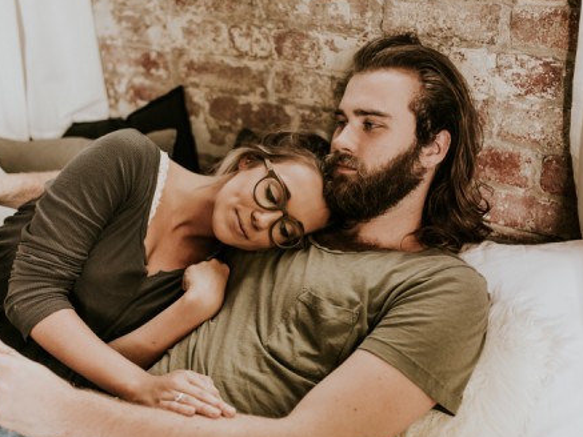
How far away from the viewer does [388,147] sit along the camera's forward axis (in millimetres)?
1511

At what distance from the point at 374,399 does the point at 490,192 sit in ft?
2.09

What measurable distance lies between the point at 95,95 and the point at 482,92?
3.69ft

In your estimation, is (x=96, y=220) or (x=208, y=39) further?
(x=208, y=39)

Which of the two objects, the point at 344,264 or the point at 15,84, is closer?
the point at 344,264

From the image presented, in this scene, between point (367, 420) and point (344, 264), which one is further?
point (344, 264)

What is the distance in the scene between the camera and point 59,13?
2.07 m

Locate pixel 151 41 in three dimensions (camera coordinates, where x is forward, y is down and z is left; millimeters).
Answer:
(2041, -483, 383)

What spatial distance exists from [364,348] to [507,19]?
28.4 inches

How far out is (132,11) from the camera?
204 cm

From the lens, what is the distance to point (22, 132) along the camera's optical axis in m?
2.20

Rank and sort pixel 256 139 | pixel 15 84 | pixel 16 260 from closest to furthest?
pixel 16 260, pixel 256 139, pixel 15 84

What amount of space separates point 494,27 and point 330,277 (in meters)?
0.60

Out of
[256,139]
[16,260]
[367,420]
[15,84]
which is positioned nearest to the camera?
[367,420]

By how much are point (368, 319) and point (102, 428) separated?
1.65 feet

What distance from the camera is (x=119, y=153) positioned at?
144 cm

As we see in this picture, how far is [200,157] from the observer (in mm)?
2073

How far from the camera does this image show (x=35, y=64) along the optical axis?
215 cm

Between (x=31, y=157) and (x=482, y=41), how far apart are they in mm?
1136

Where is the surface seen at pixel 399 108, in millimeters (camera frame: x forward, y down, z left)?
(1512, -220, -216)

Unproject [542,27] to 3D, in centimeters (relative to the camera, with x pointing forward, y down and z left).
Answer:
(146, -37, -48)

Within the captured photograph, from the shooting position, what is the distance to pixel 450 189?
1.59 m

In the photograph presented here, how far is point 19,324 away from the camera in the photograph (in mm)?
1380
